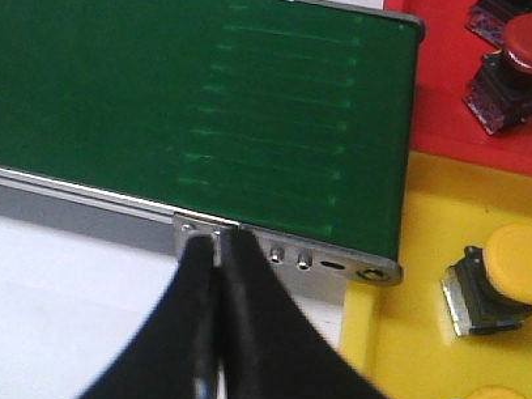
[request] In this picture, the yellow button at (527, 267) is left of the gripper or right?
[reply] Right
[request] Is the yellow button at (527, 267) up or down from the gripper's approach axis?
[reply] Down
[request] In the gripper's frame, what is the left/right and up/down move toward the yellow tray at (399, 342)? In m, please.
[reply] 0.094 metres right, 0.169 metres down
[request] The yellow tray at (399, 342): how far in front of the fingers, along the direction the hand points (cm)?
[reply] 18.5 centimetres
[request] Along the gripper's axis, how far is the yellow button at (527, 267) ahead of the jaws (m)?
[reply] 0.152 metres
